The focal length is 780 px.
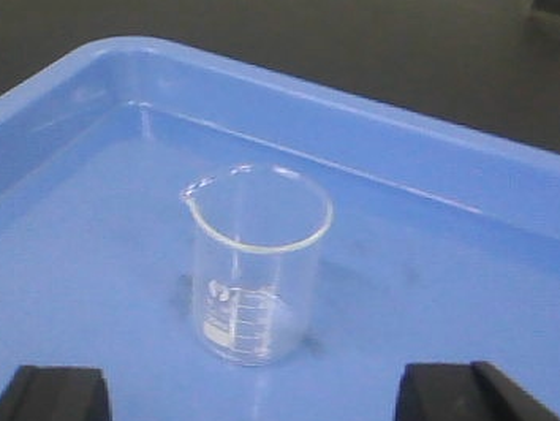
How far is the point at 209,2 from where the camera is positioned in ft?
1.812

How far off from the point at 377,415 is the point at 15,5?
1.228 ft

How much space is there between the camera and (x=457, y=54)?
0.527m

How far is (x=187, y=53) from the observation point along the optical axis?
0.418 m

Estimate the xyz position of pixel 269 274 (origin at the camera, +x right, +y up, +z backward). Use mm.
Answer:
(-3, -21, -261)

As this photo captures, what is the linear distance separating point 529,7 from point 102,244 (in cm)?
41.2

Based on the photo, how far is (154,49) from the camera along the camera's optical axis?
1.365 ft

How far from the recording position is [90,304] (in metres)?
0.307

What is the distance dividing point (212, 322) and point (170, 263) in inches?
2.22

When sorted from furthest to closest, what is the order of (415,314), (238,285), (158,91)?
(158,91)
(415,314)
(238,285)

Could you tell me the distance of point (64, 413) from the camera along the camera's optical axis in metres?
0.097

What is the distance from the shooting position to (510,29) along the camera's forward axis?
567 millimetres

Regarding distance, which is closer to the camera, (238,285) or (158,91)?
(238,285)

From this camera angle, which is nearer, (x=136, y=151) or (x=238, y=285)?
(x=238, y=285)

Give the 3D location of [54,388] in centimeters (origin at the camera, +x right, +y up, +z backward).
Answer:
(-2.9, -2.3, -10.1)

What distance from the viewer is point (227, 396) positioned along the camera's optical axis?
27.9cm

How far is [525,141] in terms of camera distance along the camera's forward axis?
1.468 ft

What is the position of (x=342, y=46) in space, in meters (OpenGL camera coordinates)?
(0.041, 0.108, -0.518)

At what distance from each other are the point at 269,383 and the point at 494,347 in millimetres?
94

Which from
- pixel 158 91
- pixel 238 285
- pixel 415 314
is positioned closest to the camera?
pixel 238 285

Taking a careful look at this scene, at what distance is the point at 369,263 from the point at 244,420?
0.104m
